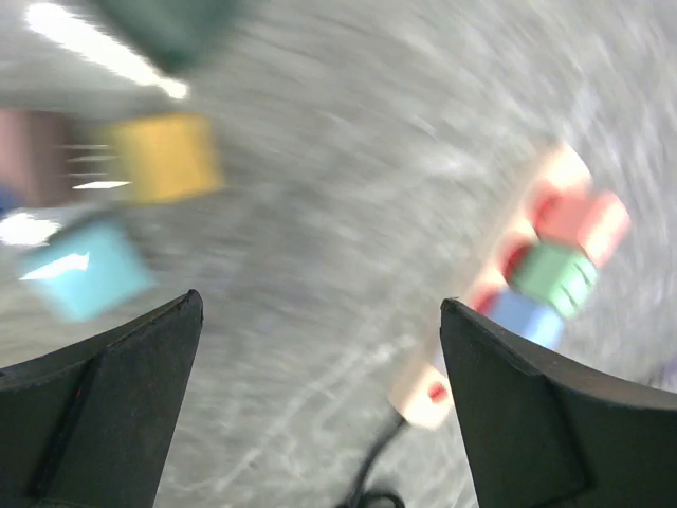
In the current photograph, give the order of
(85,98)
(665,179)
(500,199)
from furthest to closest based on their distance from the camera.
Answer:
(665,179) > (500,199) > (85,98)

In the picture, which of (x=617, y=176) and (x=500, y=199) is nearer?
(x=500, y=199)

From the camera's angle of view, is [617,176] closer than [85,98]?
No

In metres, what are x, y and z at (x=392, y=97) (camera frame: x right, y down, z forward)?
(0.037, -0.104, 0.272)

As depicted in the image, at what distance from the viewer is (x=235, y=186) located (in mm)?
248

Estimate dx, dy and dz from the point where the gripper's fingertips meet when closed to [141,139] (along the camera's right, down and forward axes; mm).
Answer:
(-87, -73, 45)

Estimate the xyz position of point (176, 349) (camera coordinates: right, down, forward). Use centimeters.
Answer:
(-4.9, 2.9, 12.6)

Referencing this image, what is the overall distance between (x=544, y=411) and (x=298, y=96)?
8.67 inches

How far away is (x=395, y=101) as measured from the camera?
0.895 ft

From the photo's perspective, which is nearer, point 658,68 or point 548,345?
point 548,345

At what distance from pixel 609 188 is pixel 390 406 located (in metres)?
0.293

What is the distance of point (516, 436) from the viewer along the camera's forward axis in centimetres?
8.5

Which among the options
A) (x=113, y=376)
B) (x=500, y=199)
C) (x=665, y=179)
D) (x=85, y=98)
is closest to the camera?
(x=113, y=376)

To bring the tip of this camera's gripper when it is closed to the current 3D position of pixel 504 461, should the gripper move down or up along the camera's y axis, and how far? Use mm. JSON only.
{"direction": "down", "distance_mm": 28}

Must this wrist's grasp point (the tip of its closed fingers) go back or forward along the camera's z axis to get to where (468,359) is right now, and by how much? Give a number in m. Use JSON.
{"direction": "back", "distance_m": 0.032}

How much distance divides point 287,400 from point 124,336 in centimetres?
23.0

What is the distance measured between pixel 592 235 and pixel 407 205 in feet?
0.425

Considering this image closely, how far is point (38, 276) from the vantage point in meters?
0.196

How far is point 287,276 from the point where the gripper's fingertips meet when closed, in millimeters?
134

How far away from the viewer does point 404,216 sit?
305mm

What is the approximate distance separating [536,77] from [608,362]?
0.365 meters

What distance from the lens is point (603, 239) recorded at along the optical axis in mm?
292

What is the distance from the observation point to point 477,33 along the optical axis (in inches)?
11.13

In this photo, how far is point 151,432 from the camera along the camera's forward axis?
0.111 m

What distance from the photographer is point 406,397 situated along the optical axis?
334mm

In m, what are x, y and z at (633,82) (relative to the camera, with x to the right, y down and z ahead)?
(0.262, -0.154, 0.362)

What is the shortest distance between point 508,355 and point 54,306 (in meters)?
0.237
